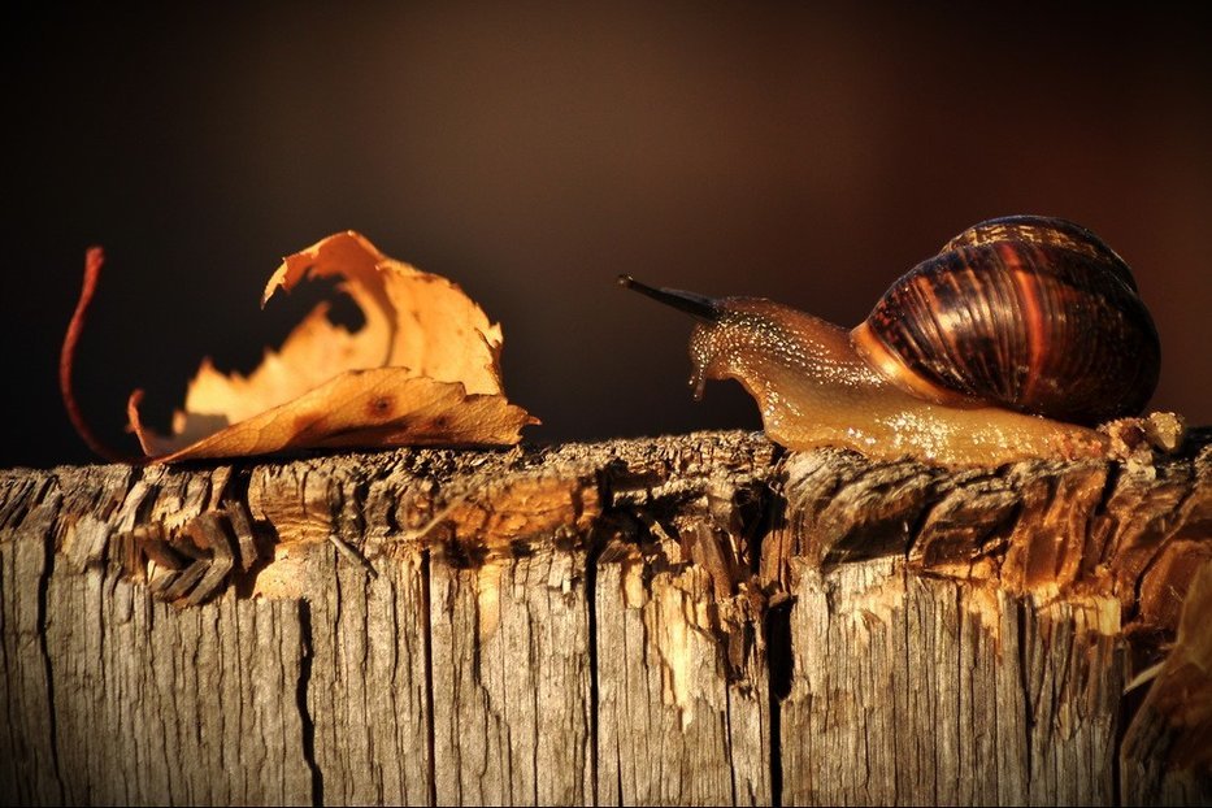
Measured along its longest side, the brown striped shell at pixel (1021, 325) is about 0.022 m.
